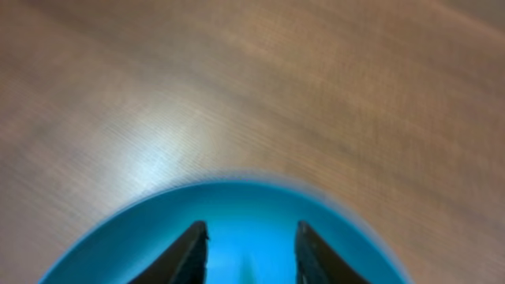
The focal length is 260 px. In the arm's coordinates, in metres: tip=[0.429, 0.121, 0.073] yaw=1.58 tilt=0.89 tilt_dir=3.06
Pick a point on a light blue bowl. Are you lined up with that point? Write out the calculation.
Light blue bowl: pixel (251, 209)
Going straight down, the gripper lands at: (238, 245)
Gap right in the image ≈ 0.007 m
Gap up in the image ≈ 0.022 m
Image right, in the arm's axes = (cos(yaw), sin(yaw)) = (cos(1.58), sin(1.58)) = (-0.009, 1.000)
Image up, in the arm's axes = (-sin(yaw), cos(yaw)) = (-1.000, -0.009)
Move = gap right · image right + gap up · image up = 0.007 · (-0.009, 1.000) + 0.022 · (-1.000, -0.009) = (-0.022, 0.007) m
New position = tip + move = (0.429, 0.121) + (-0.022, 0.007) = (0.407, 0.128) m
Length of the move = √((-0.022)² + 0.007²) = 0.023 m
Lined up (within 0.02 m)? 0.023 ≥ 0.02, so no
